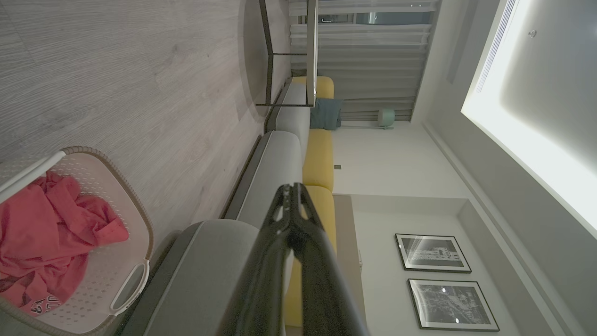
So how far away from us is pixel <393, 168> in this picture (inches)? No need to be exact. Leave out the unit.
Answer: 122
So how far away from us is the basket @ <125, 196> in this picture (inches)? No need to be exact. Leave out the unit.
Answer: 18
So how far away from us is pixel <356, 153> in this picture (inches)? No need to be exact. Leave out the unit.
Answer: 135
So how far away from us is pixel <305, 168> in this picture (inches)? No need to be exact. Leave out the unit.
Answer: 98
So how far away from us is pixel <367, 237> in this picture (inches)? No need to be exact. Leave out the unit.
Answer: 97
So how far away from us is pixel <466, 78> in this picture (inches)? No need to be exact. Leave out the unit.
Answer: 129
